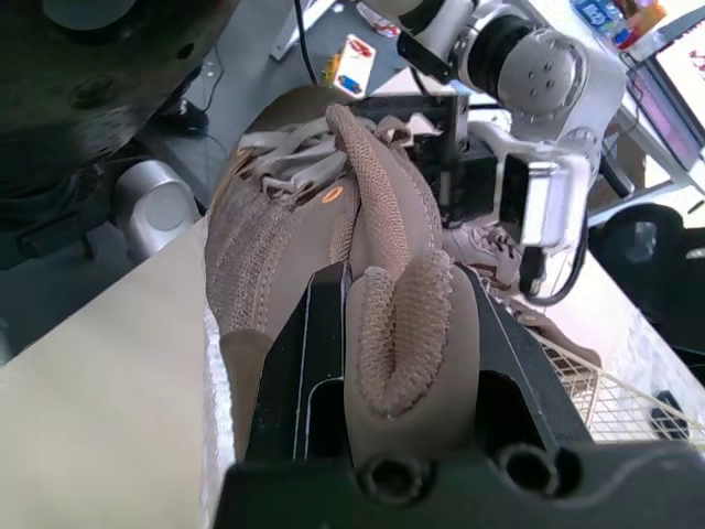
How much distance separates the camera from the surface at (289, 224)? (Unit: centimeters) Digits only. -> 12.6
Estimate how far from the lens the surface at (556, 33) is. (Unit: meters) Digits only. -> 0.286
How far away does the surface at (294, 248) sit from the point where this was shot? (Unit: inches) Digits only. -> 4.6
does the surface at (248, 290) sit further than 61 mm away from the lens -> yes
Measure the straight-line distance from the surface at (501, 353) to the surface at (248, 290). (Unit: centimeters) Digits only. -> 7.1
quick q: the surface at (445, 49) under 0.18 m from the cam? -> no
